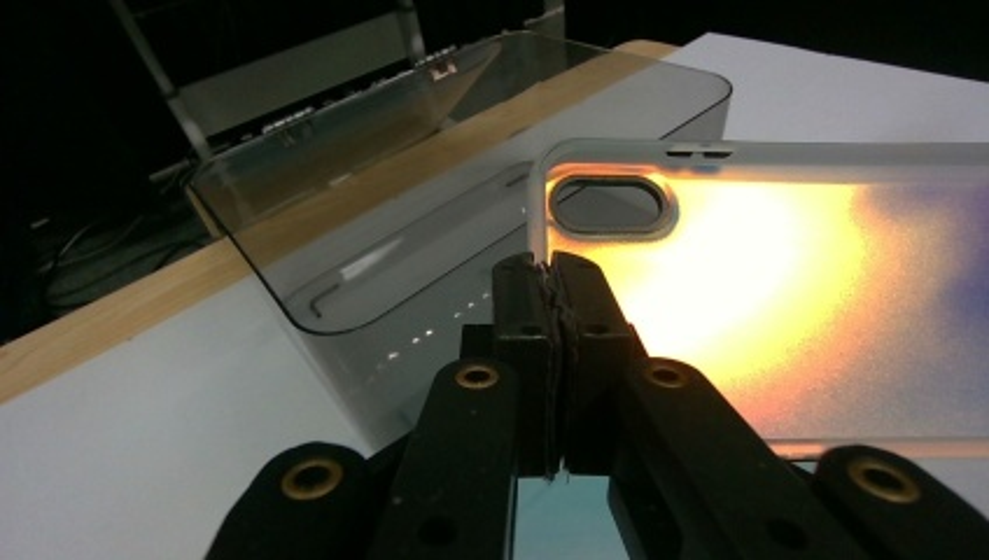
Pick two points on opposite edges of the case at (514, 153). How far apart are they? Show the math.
Physical span ≈ 26.2 cm
Opposite edges: (285, 313), (649, 60)
Span in pixels = √((649 − 285)² + (313 − 60)²) = 443 px
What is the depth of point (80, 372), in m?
0.301
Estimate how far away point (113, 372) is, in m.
0.298
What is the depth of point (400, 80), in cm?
31.3
